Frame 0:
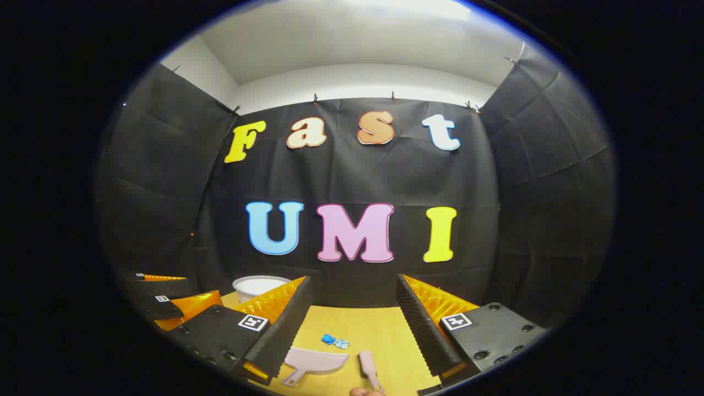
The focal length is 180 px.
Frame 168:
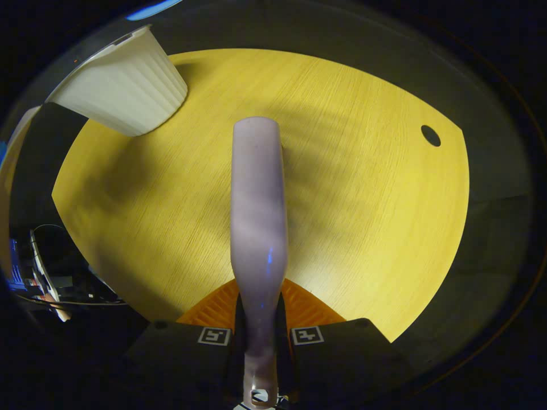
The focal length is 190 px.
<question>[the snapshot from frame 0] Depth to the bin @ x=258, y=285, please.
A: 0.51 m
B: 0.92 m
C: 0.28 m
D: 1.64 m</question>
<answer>A</answer>
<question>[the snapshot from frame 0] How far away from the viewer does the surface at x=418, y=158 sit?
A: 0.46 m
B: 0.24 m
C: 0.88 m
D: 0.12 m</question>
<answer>C</answer>
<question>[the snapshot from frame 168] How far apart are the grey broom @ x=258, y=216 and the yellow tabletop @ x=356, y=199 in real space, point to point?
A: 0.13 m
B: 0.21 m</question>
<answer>A</answer>
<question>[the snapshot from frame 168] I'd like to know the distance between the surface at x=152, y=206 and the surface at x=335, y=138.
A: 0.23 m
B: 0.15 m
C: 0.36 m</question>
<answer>A</answer>
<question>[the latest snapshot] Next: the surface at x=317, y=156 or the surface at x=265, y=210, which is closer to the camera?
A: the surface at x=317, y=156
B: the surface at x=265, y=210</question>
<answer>B</answer>
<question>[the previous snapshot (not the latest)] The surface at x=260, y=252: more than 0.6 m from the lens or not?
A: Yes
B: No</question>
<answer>A</answer>
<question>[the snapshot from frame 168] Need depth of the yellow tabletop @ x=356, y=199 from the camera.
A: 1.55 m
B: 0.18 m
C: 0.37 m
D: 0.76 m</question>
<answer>B</answer>
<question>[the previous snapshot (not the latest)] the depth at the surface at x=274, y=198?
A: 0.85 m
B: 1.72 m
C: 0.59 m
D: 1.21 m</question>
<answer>A</answer>
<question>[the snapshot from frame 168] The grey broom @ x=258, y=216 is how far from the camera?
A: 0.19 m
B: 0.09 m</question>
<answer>B</answer>
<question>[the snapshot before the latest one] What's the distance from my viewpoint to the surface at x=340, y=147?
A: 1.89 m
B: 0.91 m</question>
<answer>B</answer>
